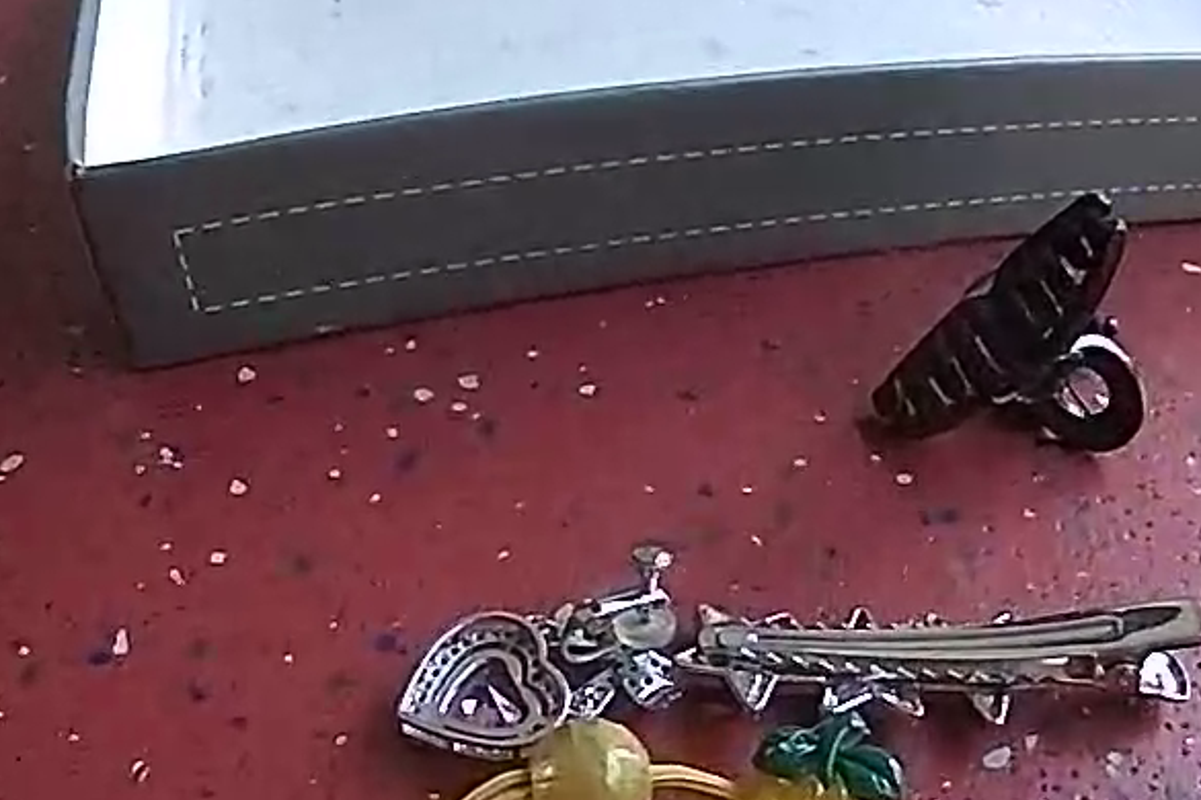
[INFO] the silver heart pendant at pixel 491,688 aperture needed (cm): 1.9
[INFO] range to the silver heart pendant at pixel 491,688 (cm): 14.4
